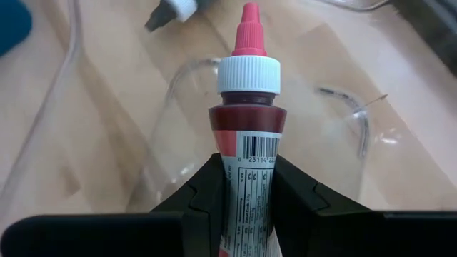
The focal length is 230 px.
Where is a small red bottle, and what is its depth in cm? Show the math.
Location: (248, 107)
Edge pixels: (213, 130), (282, 129)
Span in pixels = sqrt((282 - 213)^2 + (130 - 129)^2) = 69 px
Actual span: about 2.7 cm
Distance from the camera = focal length * actual span / span in pixels = 230 * 2.7 / 69 = 9.0 cm
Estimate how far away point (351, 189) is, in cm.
15.6
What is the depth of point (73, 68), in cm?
17.9
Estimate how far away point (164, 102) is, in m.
0.171
